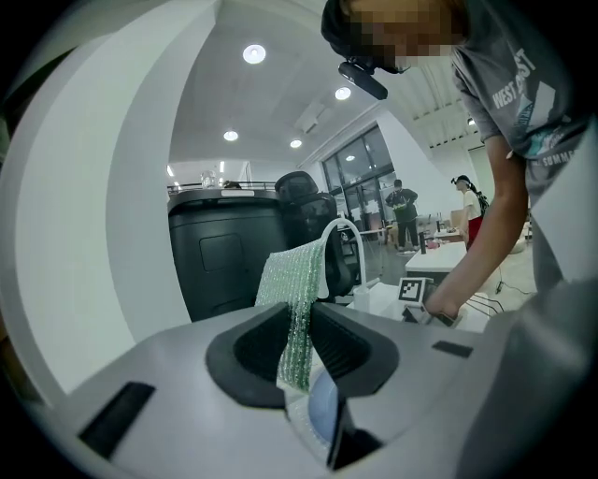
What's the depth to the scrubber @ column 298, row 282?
approx. 11 centimetres

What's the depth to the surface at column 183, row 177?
approx. 432 centimetres

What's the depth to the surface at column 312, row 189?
approx. 80 centimetres

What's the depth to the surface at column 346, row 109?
approx. 380 centimetres

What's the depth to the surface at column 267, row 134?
approx. 471 centimetres

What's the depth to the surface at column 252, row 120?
approx. 380 centimetres

